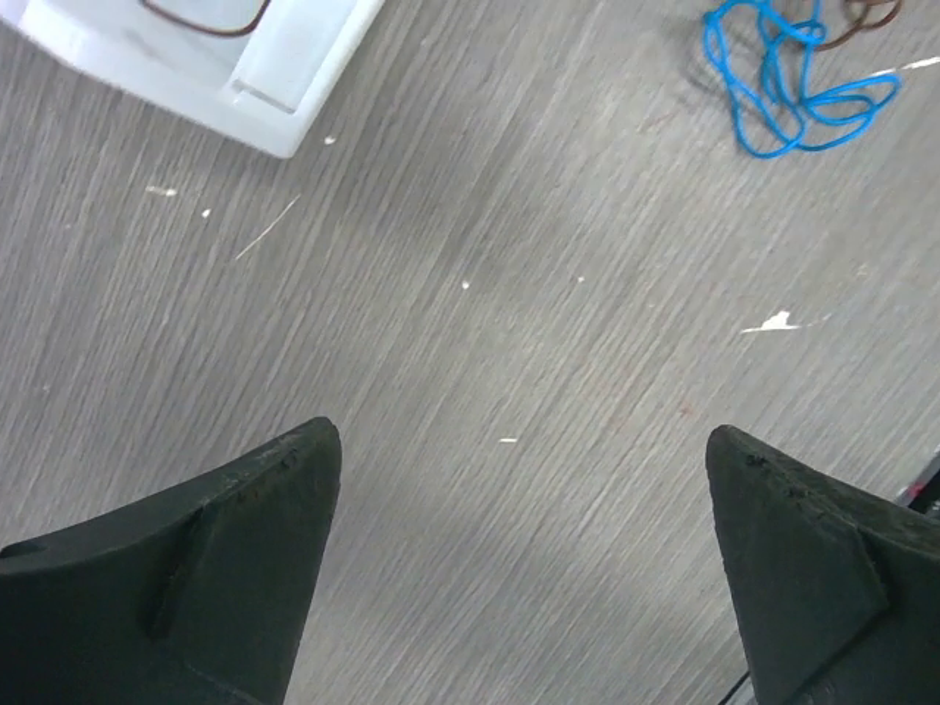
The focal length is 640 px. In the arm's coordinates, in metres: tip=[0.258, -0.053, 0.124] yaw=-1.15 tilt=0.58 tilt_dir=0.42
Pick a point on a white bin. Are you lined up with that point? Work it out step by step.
White bin: at (244, 84)
Spot straight below the gripper: (525, 320)
Gap right in the image ≈ -0.082 m
Gap up in the image ≈ 0.084 m
Image right, in the arm's axes = (cos(yaw), sin(yaw)) = (cos(-1.15), sin(-1.15)) = (0.408, -0.913)
Image up, in the arm's axes = (-sin(yaw), cos(yaw)) = (0.913, 0.408)
Move = gap right × image right + gap up × image up = -0.082 × (0.408, -0.913) + 0.084 × (0.913, 0.408) = (0.043, 0.109) m
Goal = tip + move = (0.258, -0.053) + (0.043, 0.109) = (0.301, 0.056) m
Distance to move = √(0.043² + 0.109²) = 0.117 m
Lined up (within 0.02 m)? 0.117 ≥ 0.02, so no
